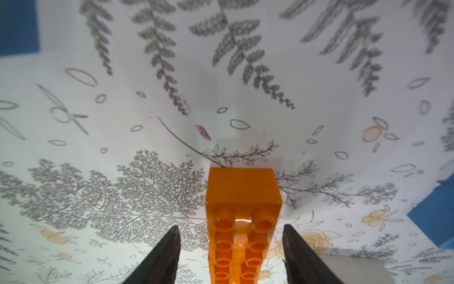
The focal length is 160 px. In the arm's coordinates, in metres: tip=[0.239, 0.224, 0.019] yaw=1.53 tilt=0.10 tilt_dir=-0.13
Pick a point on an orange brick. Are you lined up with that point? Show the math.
Orange brick: at (243, 197)
Spot straight below the gripper: (230, 233)
Offset right in the picture ≈ 0.004 m
Offset up in the picture ≈ 0.041 m
Picture right, in the arm's axes = (cos(yaw), sin(yaw)) = (cos(1.53), sin(1.53)) = (0.041, 0.999)
Picture up, in the arm's axes = (-sin(yaw), cos(yaw)) = (-0.999, 0.041)
Move = offset right × picture right + offset up × picture up = 0.004 × (0.041, 0.999) + 0.041 × (-0.999, 0.041) = (-0.041, 0.006) m
Goal = tip + move = (0.239, 0.224) + (-0.041, 0.006) = (0.198, 0.230) m
Distance to move = √((-0.041)² + 0.006²) = 0.041 m
Lined up (within 0.02 m)? 0.041 ≥ 0.02, so no
